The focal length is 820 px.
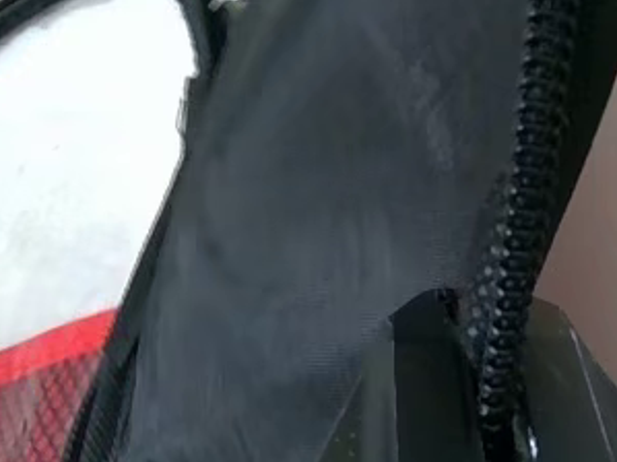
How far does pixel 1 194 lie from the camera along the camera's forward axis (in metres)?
0.273

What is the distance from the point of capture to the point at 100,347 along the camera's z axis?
20.6 centimetres

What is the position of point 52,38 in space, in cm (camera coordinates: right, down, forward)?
(-9.2, -7.0, 30.5)

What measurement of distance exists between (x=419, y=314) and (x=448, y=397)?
11mm

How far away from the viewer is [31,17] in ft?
1.047

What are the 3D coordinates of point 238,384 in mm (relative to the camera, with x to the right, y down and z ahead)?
(-11, 25, 133)

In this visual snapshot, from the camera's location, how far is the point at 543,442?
0.065 meters

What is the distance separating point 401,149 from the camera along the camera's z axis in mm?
108

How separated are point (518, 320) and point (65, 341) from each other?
16.9cm

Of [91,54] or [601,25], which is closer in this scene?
[601,25]

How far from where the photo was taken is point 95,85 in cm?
27.2

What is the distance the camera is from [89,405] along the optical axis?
175 millimetres

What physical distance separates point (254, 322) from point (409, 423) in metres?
0.067

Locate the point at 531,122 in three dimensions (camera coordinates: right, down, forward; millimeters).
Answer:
(19, -9, 67)

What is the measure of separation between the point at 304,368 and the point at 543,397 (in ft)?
0.181

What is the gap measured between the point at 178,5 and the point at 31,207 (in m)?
0.078

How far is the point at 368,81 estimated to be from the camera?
115 mm

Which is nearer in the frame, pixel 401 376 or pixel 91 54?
pixel 401 376

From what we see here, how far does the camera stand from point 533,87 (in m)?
0.066

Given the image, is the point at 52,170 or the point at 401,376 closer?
the point at 401,376

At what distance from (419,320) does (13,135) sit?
9.46 inches
